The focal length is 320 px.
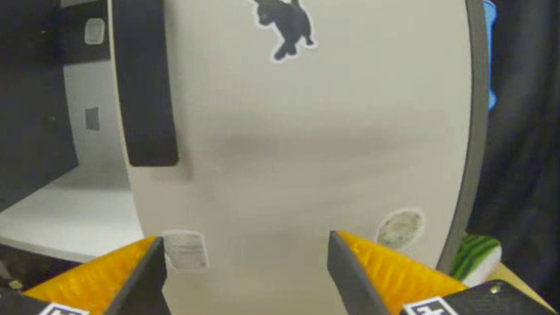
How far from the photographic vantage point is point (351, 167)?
0.685ft

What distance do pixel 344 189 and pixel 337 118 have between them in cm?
5.7

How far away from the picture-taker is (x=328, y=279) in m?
0.25

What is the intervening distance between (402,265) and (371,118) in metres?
0.11

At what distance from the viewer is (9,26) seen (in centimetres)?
26.6

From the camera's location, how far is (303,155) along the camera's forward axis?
0.666 ft

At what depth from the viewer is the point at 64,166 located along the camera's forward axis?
43.7 cm

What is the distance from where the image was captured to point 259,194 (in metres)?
0.21

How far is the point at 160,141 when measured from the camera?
6.26 inches

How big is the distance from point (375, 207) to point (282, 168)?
0.261ft

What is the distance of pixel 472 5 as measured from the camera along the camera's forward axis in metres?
0.17

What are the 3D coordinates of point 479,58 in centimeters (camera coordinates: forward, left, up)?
(18.2, -14.8, 7.3)

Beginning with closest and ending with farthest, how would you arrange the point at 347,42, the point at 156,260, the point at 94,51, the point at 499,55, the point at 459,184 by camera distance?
the point at 156,260
the point at 347,42
the point at 459,184
the point at 94,51
the point at 499,55

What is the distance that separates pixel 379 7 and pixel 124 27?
0.15m

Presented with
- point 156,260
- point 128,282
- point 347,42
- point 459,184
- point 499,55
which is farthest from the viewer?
point 499,55

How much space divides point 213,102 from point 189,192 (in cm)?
7.3

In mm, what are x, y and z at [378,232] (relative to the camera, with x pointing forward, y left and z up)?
(232, -78, -68)

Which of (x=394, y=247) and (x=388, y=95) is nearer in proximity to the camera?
(x=388, y=95)

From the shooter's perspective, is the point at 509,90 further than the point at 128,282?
Yes

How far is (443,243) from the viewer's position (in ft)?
0.79

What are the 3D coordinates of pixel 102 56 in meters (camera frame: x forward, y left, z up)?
(0.431, 0.294, 0.184)

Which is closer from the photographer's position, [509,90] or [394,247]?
[394,247]

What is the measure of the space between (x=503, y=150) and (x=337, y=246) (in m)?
0.73
